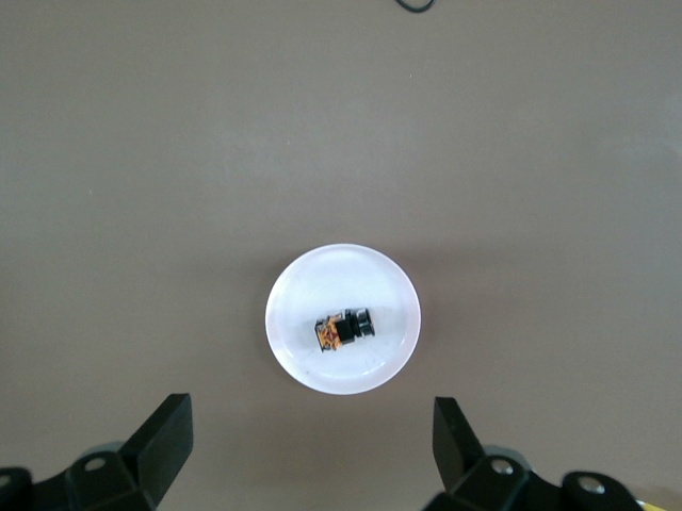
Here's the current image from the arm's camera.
What's the distance from my viewpoint to the switch at 344,328? 0.478 meters
What's the 3D distance the spot at pixel 649,21 to the switch at 344,328? 0.493 meters
How far away from the viewer does the spot at pixel 627,54 sit? 0.471 meters
the depth at the spot at pixel 433,232? 0.496 meters
